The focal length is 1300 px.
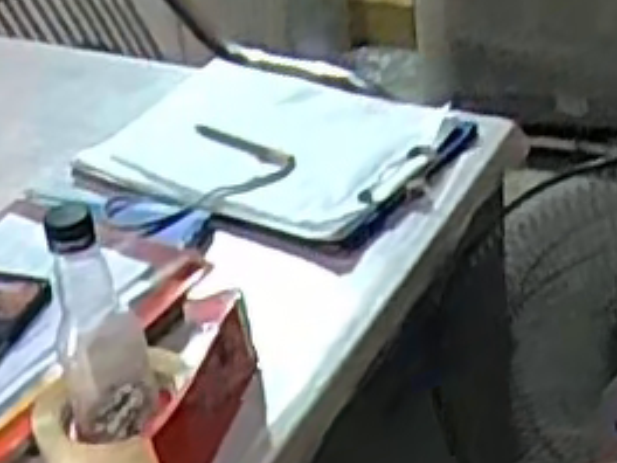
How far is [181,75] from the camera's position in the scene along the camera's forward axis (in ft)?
4.286

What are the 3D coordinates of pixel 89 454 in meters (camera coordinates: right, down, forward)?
(-0.140, 0.143, 0.854)

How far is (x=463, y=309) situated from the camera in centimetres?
111.0

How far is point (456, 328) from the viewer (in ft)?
3.643

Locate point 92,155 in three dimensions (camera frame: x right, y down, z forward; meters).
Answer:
(-0.197, -0.070, 1.205)

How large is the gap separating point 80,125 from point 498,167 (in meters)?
0.417

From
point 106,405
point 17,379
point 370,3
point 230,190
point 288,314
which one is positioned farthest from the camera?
point 370,3

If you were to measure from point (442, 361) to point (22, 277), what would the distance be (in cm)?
35.5

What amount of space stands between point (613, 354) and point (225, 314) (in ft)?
1.373

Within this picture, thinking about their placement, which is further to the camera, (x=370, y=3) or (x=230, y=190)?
(x=370, y=3)

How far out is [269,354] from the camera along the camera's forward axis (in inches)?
40.88

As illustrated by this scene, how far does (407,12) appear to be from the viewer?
2.905 meters

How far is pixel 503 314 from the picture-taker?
44.80 inches

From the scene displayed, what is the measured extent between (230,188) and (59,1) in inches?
35.38

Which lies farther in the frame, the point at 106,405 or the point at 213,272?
the point at 213,272

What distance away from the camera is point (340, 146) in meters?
1.178

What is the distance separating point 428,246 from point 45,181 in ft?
1.250

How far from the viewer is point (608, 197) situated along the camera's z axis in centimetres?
110.9

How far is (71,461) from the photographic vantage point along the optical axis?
857 mm

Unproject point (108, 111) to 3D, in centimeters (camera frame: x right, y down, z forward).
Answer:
(-19.6, -11.9, 129.3)

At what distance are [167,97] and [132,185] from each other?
0.142 m

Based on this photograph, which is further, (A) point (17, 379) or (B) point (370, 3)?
(B) point (370, 3)

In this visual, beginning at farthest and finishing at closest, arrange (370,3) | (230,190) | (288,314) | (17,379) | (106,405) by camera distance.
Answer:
(370,3)
(230,190)
(288,314)
(17,379)
(106,405)
